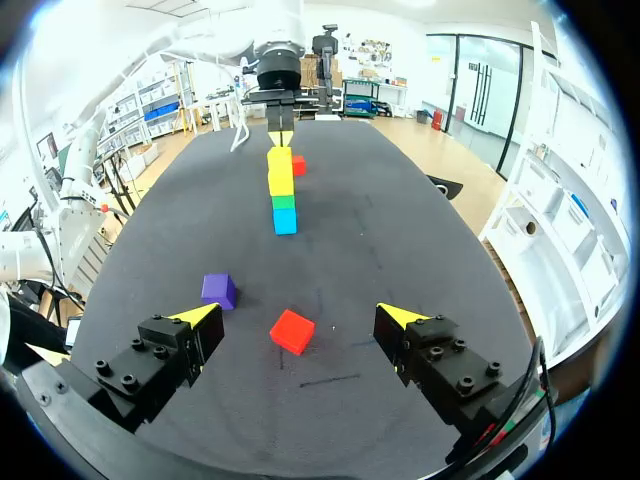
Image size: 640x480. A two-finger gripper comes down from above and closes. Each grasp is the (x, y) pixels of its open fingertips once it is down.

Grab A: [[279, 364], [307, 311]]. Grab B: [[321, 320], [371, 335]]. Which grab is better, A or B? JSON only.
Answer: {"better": "A", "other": "misses"}

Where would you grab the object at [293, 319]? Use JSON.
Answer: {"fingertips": [[271, 324], [317, 349]]}

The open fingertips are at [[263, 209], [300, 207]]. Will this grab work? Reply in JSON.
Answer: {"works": false, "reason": "misses"}

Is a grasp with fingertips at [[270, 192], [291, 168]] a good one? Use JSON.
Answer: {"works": false, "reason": "too_narrow"}

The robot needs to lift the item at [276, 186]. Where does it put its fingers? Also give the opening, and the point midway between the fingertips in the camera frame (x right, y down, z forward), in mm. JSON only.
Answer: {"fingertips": [[263, 180], [300, 177]], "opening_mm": 53, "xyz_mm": [-35, -76, 290]}

